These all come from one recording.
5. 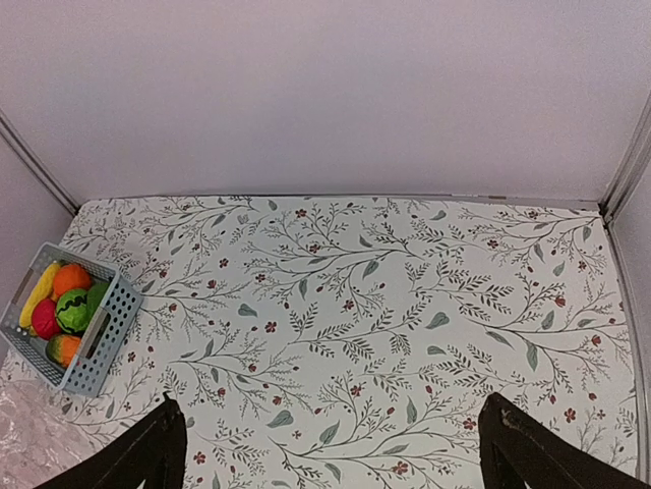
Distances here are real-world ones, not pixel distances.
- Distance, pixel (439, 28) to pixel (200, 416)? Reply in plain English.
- The Euclidean distance from pixel (439, 28) to pixel (200, 416) measures 21.7 inches.
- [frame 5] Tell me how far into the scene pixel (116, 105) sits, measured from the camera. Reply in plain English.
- The distance between the lens and pixel (116, 105) is 18.9 inches.
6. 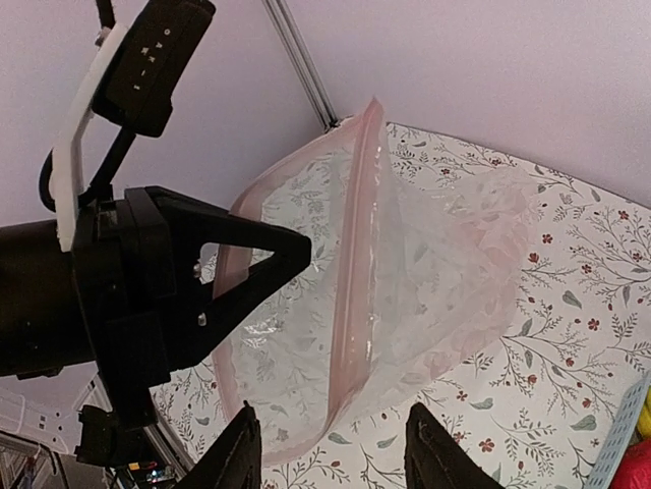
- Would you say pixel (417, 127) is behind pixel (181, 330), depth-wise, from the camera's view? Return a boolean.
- True
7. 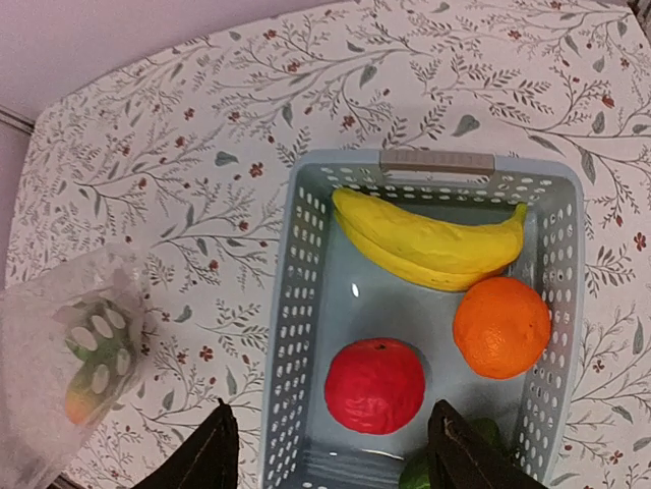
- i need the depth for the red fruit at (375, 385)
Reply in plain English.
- The red fruit at (375, 385) has a depth from the camera of 8.5 inches.
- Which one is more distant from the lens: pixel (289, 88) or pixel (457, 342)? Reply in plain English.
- Between pixel (289, 88) and pixel (457, 342), the greater distance from the camera belongs to pixel (289, 88).
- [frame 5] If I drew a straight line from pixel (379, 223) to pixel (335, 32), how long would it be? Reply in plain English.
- The vector from pixel (379, 223) to pixel (335, 32) has a length of 10.9 inches.
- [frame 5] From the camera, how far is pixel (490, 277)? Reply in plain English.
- As far as I can tell, pixel (490, 277) is 16.8 inches from the camera.
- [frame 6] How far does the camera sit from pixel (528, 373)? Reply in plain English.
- The picture puts pixel (528, 373) at a depth of 13.5 inches.
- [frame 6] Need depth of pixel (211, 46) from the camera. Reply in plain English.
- The depth of pixel (211, 46) is 21.2 inches.
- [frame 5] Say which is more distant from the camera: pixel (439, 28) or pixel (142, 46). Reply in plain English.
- Of pixel (439, 28) and pixel (142, 46), the one farther from the camera is pixel (142, 46).
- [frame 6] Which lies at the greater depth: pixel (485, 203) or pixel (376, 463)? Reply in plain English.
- Of pixel (485, 203) and pixel (376, 463), the camera is farther from pixel (485, 203).
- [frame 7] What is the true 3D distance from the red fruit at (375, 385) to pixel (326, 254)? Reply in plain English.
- Straight-line distance, the red fruit at (375, 385) to pixel (326, 254): 5.2 inches.
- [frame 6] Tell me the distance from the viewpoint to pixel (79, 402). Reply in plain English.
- Looking through the camera, pixel (79, 402) is about 21.7 inches away.
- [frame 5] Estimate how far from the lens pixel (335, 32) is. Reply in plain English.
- Relative to the camera, pixel (335, 32) sits at a depth of 13.9 inches.
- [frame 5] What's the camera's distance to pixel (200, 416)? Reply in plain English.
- Pixel (200, 416) sits 15.4 inches from the camera.
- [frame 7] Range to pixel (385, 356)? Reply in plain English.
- From the lens, pixel (385, 356) is about 9.0 inches away.
